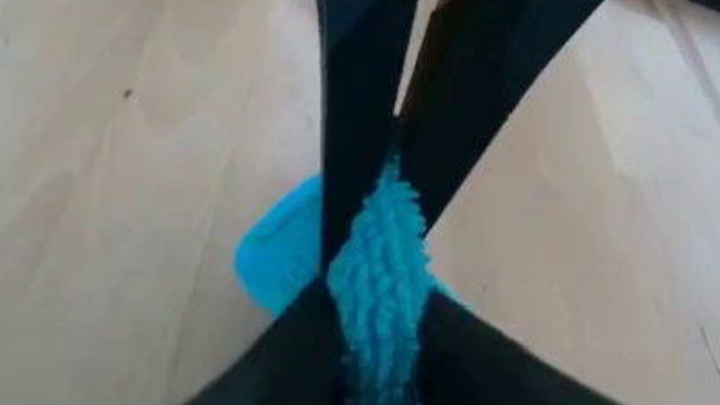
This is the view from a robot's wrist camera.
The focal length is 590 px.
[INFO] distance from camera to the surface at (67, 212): 18.3 cm.
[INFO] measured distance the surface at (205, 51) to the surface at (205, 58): 0.5 cm.
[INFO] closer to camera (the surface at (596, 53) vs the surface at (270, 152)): The surface at (270, 152).
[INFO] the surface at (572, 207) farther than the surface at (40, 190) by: 10.2 cm.
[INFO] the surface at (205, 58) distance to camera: 25.4 cm.
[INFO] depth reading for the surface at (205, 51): 25.8 cm.
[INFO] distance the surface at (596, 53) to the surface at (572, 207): 15.9 cm.
